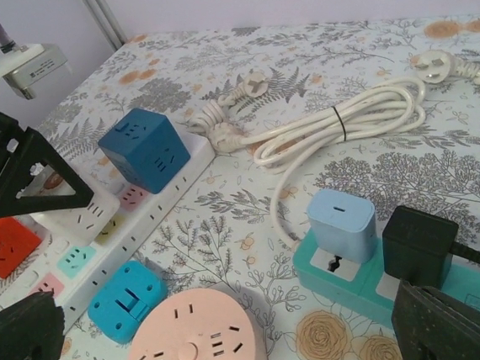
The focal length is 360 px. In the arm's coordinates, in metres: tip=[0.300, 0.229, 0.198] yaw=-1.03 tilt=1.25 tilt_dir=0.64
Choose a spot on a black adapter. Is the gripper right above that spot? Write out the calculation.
Black adapter: at (418, 242)
Going straight down, the gripper lands: below the picture
Error right in the picture ≈ 0.074 m
Error up in the picture ≈ 0.077 m
Picture right, in the arm's axes = (cos(yaw), sin(yaw)) = (cos(-1.03), sin(-1.03)) = (0.515, -0.857)
Picture up, in the arm's axes = (-sin(yaw), cos(yaw)) = (0.857, 0.515)
Move = error right × picture right + error up × picture up = 0.074 × (0.515, -0.857) + 0.077 × (0.857, 0.515) = (0.104, -0.024) m
New position = tip + move = (0.300, 0.229) + (0.104, -0.024) = (0.404, 0.205) m
Length of the move = √(0.104² + (-0.024)²) = 0.107 m
Lined up (within 0.02 m)? 0.107 ≥ 0.02, so no
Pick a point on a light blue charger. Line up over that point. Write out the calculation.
Light blue charger: at (341, 221)
Going straight down, the gripper lands: below the picture
Error right in the picture ≈ 0.036 m
Error up in the picture ≈ 0.105 m
Picture right, in the arm's axes = (cos(yaw), sin(yaw)) = (cos(-1.03), sin(-1.03)) = (0.515, -0.857)
Picture up, in the arm's axes = (-sin(yaw), cos(yaw)) = (0.857, 0.515)
Move = error right × picture right + error up × picture up = 0.036 × (0.515, -0.857) + 0.105 × (0.857, 0.515) = (0.109, 0.023) m
New position = tip + move = (0.300, 0.229) + (0.109, 0.023) = (0.409, 0.252) m
Length of the move = √(0.109² + 0.023²) = 0.111 m
Lined up before moving (within 0.02 m)? 0.111 ≥ 0.02, so no
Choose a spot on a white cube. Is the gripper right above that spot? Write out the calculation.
White cube: at (76, 217)
Going straight down, the gripper lands: below the picture
Error right in the picture ≈ -0.177 m
Error up in the picture ≈ 0.153 m
Picture right, in the arm's axes = (cos(yaw), sin(yaw)) = (cos(-1.03), sin(-1.03)) = (0.515, -0.857)
Picture up, in the arm's axes = (-sin(yaw), cos(yaw)) = (0.857, 0.515)
Move = error right × picture right + error up × picture up = -0.177 × (0.515, -0.857) + 0.153 × (0.857, 0.515) = (0.040, 0.230) m
New position = tip + move = (0.300, 0.229) + (0.040, 0.230) = (0.340, 0.459) m
Length of the move = √(0.040² + 0.230²) = 0.233 m
Lined up (within 0.02 m)? 0.233 ≥ 0.02, so no
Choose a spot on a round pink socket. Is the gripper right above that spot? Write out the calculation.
Round pink socket: at (194, 347)
Going straight down, the gripper lands: below the picture
Error right in the picture ≈ -0.082 m
Error up in the picture ≈ 0.054 m
Picture right, in the arm's axes = (cos(yaw), sin(yaw)) = (cos(-1.03), sin(-1.03)) = (0.515, -0.857)
Picture up, in the arm's axes = (-sin(yaw), cos(yaw)) = (0.857, 0.515)
Move = error right × picture right + error up × picture up = -0.082 × (0.515, -0.857) + 0.054 × (0.857, 0.515) = (0.004, 0.098) m
New position = tip + move = (0.300, 0.229) + (0.004, 0.098) = (0.304, 0.327) m
Length of the move = √(0.004² + 0.098²) = 0.098 m
Lined up (within 0.02 m)? 0.098 ≥ 0.02, so no
